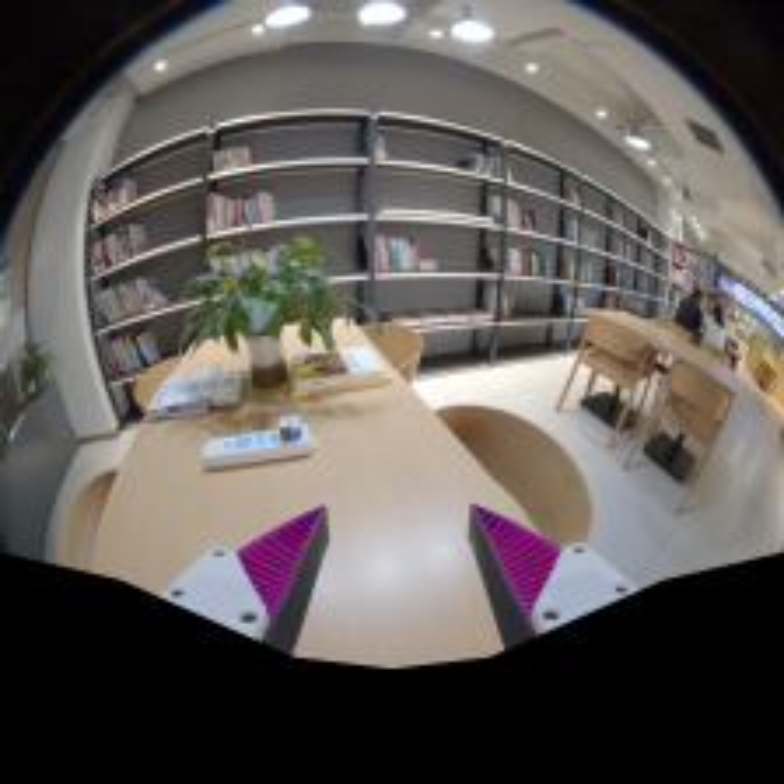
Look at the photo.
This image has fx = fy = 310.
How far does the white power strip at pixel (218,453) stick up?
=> ~33 mm
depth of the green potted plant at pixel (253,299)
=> ~549 mm
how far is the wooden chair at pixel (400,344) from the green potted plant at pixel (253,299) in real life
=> ~710 mm
